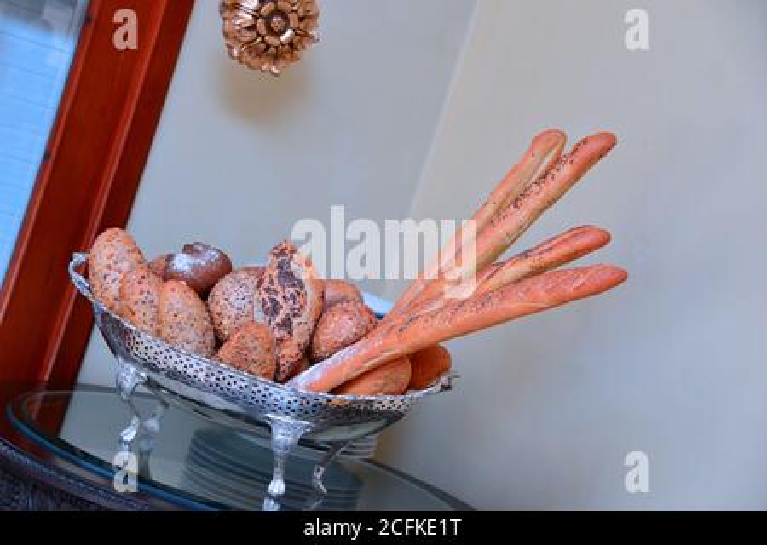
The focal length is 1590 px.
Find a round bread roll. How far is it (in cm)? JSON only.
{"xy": [111, 266], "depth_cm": 171.9}
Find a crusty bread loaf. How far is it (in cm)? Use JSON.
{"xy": [290, 305], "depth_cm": 171.1}
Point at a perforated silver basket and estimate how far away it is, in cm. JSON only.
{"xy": [239, 394], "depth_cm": 165.0}
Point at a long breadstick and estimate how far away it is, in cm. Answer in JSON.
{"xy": [461, 321], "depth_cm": 164.6}
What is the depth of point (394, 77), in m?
2.431
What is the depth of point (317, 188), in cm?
238.1
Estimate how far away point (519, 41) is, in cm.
239.9
